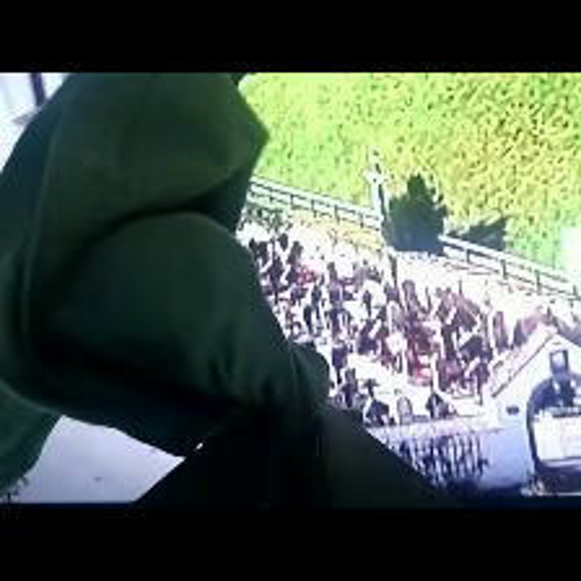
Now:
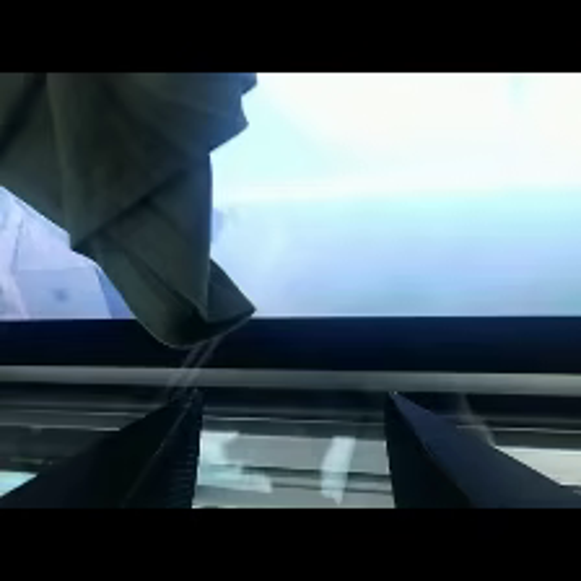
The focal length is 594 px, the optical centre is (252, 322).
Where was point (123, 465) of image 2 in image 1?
on the gripper
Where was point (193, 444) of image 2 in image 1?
on the gripper
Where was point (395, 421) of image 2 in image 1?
on the gripper
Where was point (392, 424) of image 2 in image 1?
on the gripper
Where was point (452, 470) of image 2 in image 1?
on the gripper
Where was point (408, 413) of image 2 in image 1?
on the gripper
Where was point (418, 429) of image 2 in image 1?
on the gripper
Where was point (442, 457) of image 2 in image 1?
on the gripper
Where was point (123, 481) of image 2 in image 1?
on the gripper
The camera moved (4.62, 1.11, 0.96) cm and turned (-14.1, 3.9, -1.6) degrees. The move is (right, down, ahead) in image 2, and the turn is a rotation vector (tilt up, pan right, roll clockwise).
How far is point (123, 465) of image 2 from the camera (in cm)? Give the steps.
In image 1: it moves with the camera, so can't triangulate
Depth ≈ 11.4 cm
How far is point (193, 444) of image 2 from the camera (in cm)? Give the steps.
In image 1: it moves with the camera, so can't triangulate
Depth ≈ 15.6 cm
